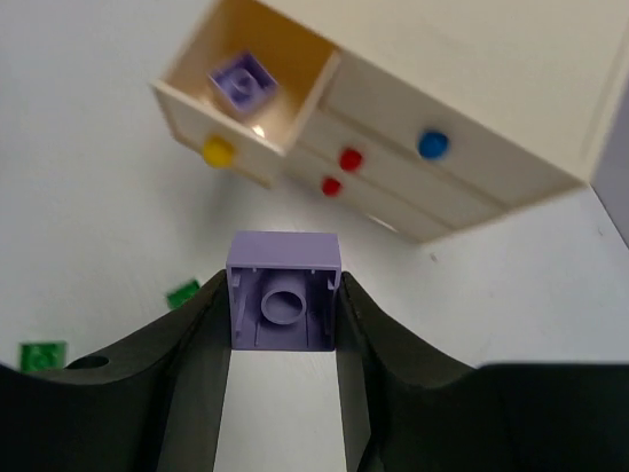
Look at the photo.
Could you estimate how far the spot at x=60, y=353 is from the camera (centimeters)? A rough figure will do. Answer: 40 cm.
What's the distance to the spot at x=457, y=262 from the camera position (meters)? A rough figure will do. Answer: 0.48 m.
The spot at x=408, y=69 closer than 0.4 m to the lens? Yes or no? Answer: Yes.
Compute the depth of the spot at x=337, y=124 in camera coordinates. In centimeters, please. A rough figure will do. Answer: 32 cm.
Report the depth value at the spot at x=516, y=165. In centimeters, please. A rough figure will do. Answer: 26 cm.
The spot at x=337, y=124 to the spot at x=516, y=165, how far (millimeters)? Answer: 122 mm.
